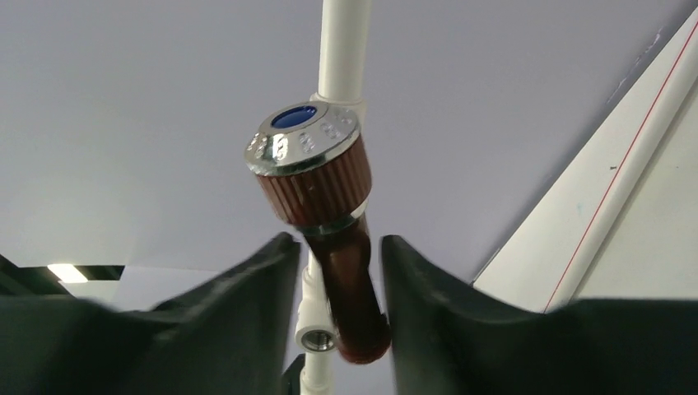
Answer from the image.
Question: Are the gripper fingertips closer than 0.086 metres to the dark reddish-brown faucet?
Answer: Yes

